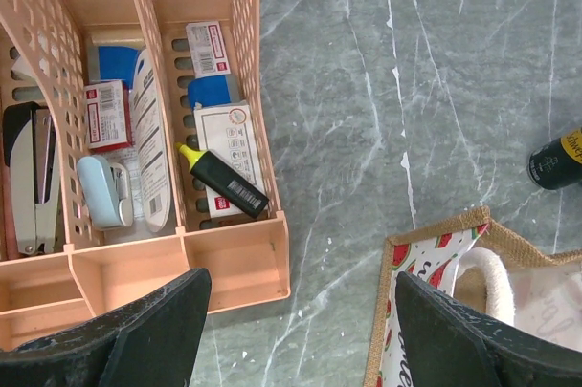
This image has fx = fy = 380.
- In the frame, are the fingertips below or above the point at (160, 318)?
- above
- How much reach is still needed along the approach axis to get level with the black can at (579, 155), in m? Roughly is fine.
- 0.24 metres
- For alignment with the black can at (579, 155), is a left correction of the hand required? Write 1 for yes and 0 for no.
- 0
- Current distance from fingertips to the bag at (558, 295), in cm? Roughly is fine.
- 26 centimetres
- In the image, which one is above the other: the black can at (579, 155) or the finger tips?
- the black can at (579, 155)
